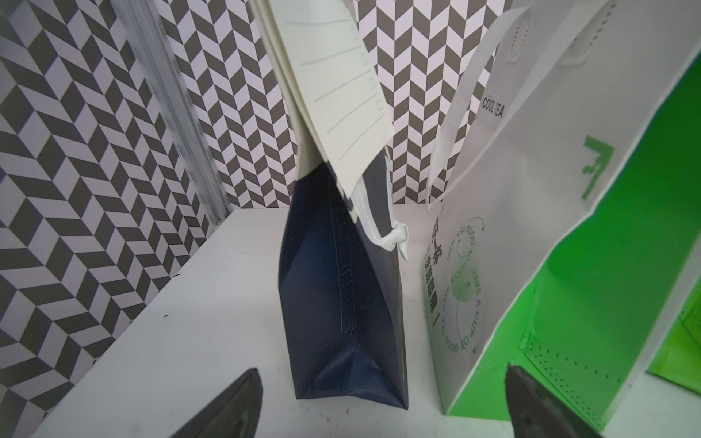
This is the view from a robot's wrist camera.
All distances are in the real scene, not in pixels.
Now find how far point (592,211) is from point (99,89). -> 507 mm
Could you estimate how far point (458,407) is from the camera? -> 186 mm
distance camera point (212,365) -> 227 mm
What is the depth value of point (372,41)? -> 364 mm
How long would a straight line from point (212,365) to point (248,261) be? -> 151 mm
